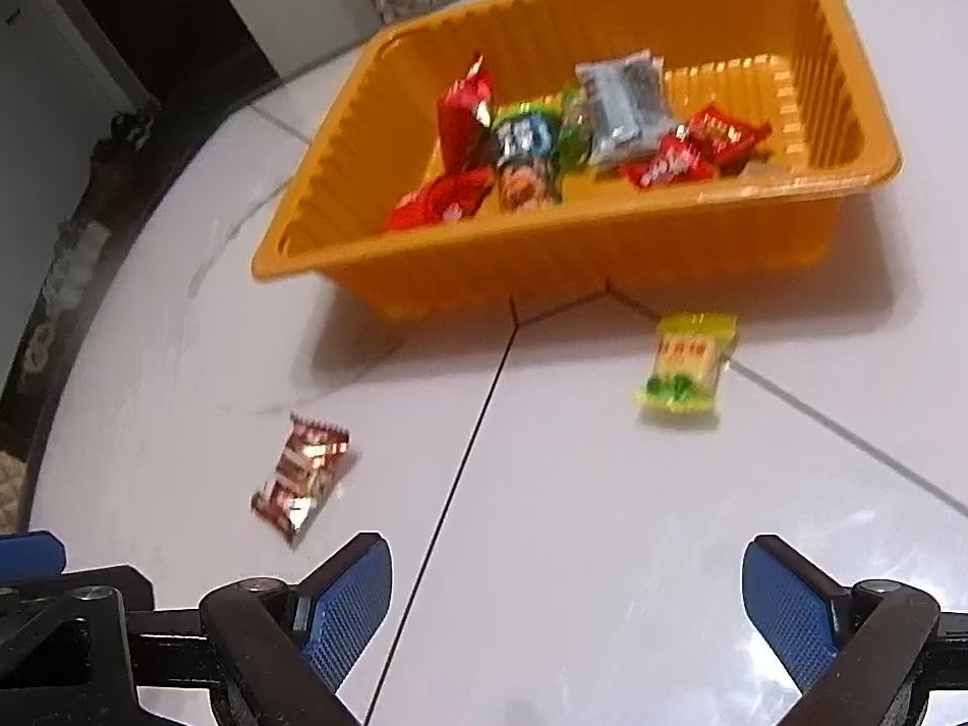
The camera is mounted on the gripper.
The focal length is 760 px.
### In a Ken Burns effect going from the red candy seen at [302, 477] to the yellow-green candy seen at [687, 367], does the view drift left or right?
right

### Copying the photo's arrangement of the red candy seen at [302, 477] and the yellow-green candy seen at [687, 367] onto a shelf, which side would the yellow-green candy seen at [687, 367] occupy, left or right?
right

